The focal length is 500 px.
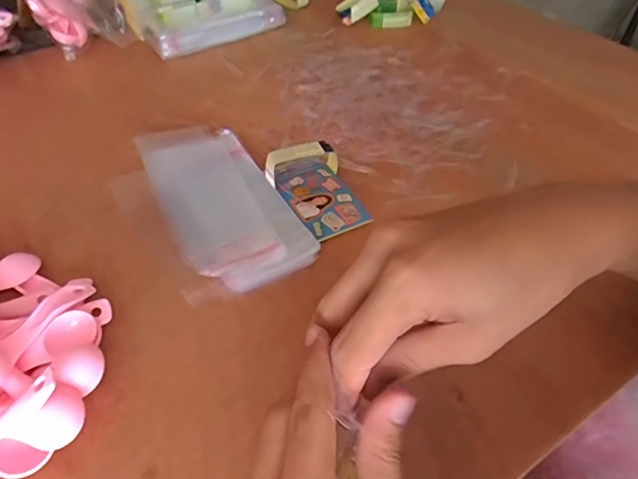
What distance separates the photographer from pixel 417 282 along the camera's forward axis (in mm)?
204

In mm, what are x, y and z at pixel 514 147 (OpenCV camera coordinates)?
(218, -103, 563)

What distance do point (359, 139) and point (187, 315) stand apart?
0.282m

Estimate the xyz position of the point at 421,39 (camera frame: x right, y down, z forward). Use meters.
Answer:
(0.156, -0.307, 0.771)

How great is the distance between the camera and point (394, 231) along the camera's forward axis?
221 mm

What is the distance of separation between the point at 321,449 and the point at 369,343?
0.046 meters

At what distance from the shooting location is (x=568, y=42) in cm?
72.8

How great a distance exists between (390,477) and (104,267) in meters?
0.318

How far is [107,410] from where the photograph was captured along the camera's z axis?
0.342 meters

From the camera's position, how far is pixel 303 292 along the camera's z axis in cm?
41.5

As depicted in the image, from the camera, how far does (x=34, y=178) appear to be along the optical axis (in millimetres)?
522

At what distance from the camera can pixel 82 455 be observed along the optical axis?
0.321 meters

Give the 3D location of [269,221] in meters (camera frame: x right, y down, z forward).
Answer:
(-0.045, -0.016, 0.461)

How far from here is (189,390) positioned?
351mm

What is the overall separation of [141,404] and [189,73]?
0.492m

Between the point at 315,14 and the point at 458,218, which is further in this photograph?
the point at 315,14

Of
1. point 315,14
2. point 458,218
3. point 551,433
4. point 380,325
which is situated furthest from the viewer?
point 315,14

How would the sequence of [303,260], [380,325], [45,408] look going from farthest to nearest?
[303,260] → [45,408] → [380,325]

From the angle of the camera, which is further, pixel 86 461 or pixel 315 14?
pixel 315 14

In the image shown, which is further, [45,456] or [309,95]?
[309,95]

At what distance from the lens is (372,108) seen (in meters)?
0.614

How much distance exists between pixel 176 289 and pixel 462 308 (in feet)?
0.872

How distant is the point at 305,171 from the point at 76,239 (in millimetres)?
229
